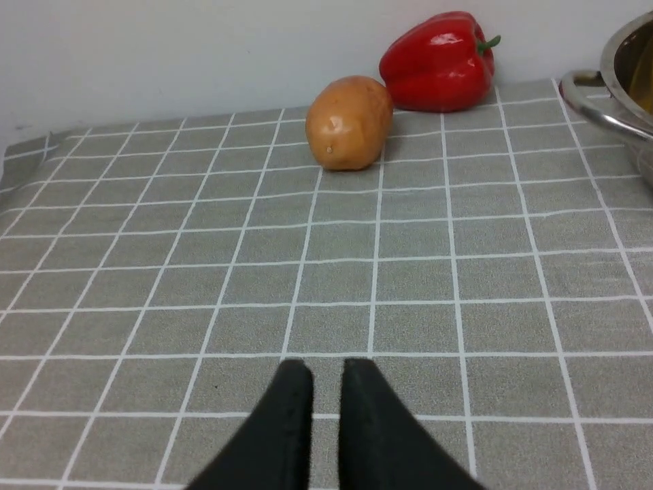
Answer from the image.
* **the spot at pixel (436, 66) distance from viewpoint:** 482 mm.
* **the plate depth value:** Not visible.
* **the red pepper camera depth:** 480 mm.
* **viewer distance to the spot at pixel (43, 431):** 305 mm.
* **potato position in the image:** (349, 121)
